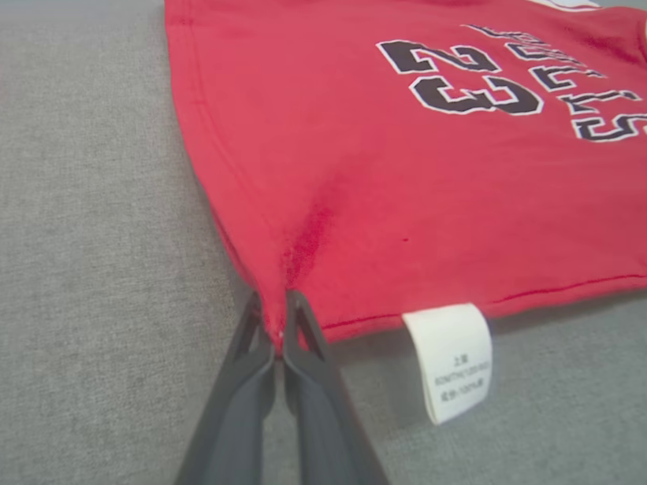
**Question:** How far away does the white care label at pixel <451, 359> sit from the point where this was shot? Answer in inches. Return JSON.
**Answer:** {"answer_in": 4.7}

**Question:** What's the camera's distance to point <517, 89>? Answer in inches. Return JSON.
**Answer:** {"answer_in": 10.3}

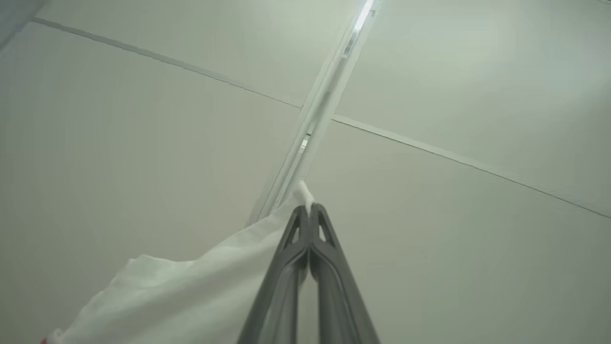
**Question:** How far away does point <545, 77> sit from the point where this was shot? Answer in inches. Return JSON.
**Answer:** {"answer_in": 20.0}

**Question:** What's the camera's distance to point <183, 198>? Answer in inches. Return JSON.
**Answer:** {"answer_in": 21.1}

